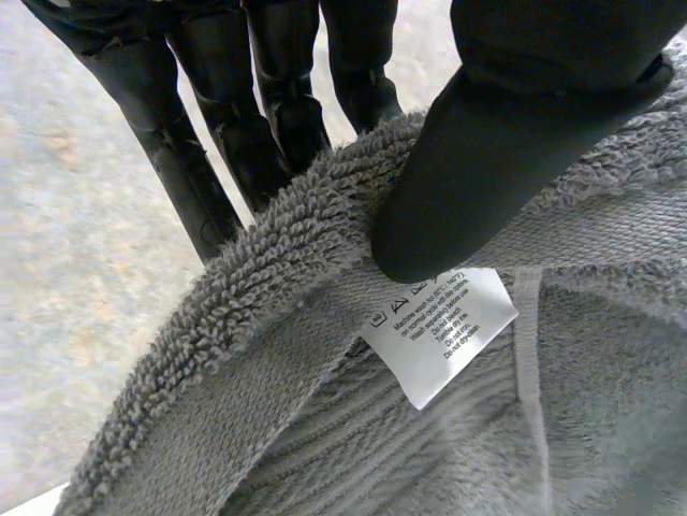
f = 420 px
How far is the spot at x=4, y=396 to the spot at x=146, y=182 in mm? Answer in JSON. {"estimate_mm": 313}
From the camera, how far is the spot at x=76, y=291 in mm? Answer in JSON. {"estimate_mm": 537}
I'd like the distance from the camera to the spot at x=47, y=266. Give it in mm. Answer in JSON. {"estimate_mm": 523}
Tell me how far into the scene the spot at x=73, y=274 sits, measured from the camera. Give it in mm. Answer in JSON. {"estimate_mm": 535}
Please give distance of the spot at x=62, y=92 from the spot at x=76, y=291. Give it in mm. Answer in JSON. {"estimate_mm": 252}
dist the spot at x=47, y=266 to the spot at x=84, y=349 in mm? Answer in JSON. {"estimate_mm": 116}
